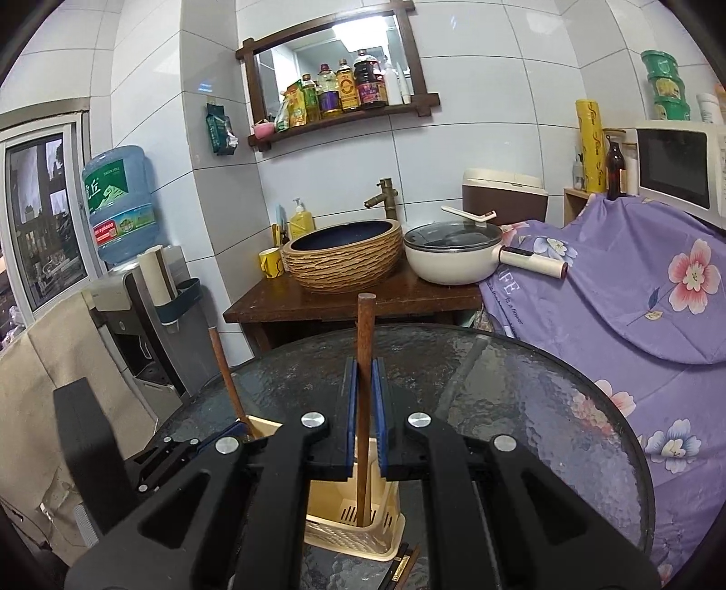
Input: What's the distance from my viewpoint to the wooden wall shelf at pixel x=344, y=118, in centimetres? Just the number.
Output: 87.5
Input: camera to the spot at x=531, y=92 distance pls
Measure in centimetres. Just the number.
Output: 73.9
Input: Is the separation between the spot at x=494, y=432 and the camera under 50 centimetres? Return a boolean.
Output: true
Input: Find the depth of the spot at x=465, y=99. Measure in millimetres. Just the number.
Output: 825
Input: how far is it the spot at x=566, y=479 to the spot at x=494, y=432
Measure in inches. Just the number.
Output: 5.1
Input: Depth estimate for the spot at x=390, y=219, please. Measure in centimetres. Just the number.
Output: 95.3
